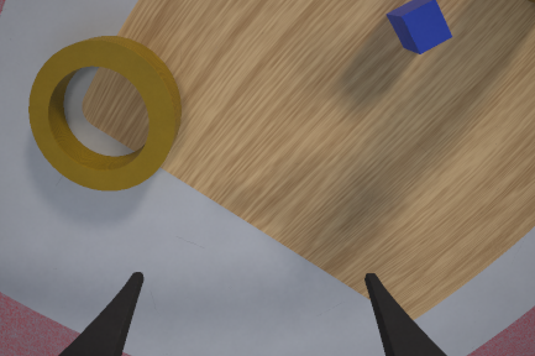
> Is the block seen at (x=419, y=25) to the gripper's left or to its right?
right
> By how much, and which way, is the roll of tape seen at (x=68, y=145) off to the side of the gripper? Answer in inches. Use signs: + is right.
-5.4
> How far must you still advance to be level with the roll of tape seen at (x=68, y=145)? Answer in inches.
4.9
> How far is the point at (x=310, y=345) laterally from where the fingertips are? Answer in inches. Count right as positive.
2.9
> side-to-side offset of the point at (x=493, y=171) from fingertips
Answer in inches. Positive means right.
8.4
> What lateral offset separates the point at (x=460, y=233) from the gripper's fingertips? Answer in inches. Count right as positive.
7.9
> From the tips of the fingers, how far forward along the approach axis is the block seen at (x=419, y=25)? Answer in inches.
4.3
